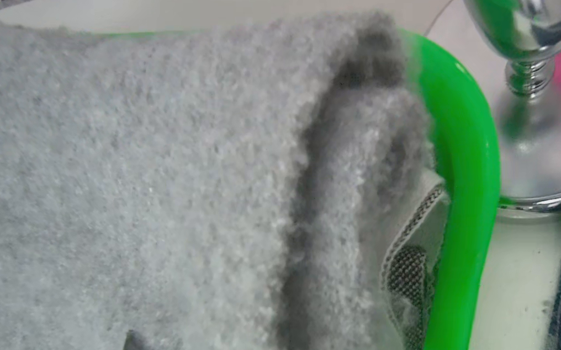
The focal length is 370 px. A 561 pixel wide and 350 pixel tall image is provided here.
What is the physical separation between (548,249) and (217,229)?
186mm

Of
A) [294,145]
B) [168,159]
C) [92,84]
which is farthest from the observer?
[92,84]

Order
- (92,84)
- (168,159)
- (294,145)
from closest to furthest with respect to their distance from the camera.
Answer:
(294,145), (168,159), (92,84)

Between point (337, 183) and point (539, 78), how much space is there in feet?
0.525

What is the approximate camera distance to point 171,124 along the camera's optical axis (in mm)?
136

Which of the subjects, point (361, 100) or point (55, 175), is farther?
point (55, 175)

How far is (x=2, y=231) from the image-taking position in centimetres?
21.2

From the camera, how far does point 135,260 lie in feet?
0.505

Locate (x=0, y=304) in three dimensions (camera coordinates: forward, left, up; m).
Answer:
(0.212, 0.141, -0.064)

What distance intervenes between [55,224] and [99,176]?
1.74 inches

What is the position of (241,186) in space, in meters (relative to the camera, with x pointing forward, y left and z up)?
(0.112, 0.010, -0.004)

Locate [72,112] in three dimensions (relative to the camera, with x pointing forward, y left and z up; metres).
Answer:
(0.172, 0.081, 0.021)

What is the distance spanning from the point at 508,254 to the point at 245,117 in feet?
0.576

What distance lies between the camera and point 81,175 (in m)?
0.171

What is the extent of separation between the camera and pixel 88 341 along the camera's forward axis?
17.4 cm

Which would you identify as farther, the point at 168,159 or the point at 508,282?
the point at 508,282

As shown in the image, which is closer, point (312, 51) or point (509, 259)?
point (312, 51)

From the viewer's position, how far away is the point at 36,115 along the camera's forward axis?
7.42 inches

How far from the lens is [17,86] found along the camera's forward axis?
19.8cm

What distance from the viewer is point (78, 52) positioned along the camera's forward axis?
0.177 metres

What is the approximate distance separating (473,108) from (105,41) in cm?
14.5

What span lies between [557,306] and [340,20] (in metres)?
0.179

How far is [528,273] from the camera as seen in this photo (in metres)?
0.188
